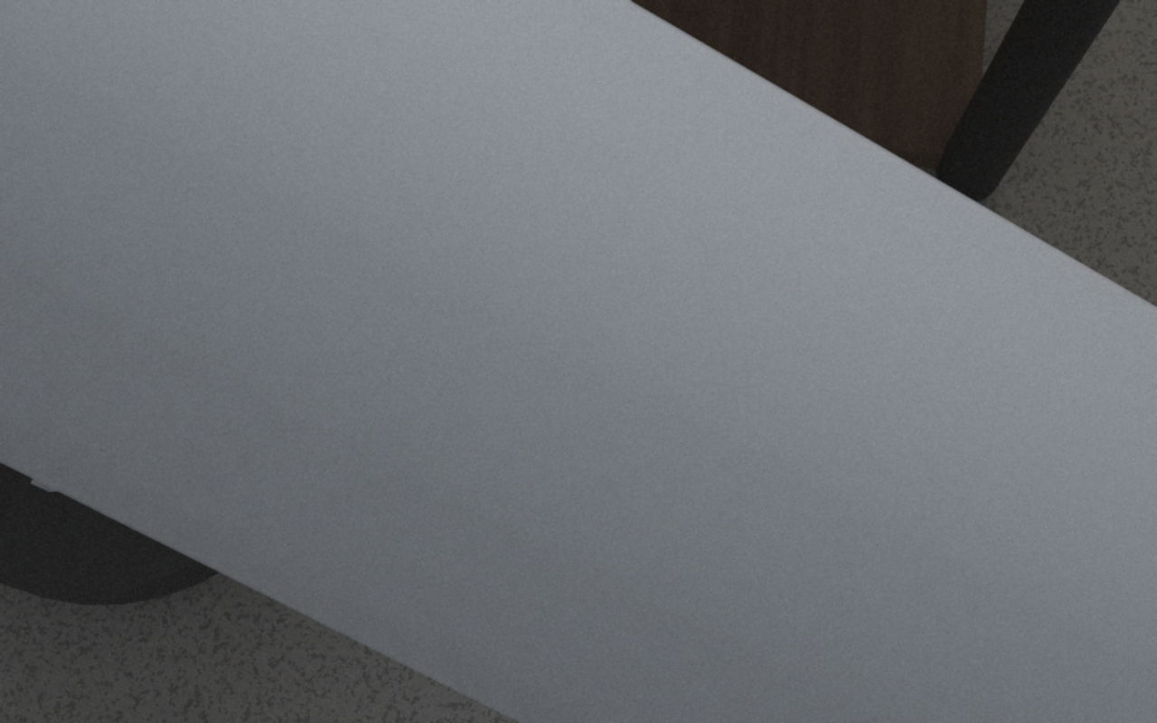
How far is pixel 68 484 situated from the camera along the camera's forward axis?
0.558 ft

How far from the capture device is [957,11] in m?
0.511

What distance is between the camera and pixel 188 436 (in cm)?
15.4

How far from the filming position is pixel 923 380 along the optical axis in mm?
158

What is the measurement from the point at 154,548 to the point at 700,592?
32.1cm

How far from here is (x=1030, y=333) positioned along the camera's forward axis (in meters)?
0.166

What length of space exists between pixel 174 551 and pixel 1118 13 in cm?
34.5

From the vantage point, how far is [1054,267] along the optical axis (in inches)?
7.09

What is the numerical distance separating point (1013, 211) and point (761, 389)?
0.377 metres

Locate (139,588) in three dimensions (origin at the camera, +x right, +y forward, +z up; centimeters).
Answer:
(-12.5, 45.3, -6.5)

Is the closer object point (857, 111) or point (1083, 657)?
point (1083, 657)

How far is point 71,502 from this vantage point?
451 millimetres

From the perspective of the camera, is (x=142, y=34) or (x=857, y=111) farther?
(x=857, y=111)

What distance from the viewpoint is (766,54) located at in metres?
0.508

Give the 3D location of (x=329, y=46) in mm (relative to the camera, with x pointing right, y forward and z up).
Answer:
(-23, 148, 29)

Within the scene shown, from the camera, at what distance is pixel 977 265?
168 mm

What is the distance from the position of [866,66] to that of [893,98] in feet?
0.045

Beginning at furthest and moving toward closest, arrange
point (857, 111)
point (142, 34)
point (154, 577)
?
point (857, 111), point (154, 577), point (142, 34)

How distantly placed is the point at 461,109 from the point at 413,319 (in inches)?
0.81

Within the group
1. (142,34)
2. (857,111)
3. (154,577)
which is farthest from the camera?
(857,111)

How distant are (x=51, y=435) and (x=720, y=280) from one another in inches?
2.67

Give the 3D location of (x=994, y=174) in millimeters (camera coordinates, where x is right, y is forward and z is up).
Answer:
(127, 485, 57)
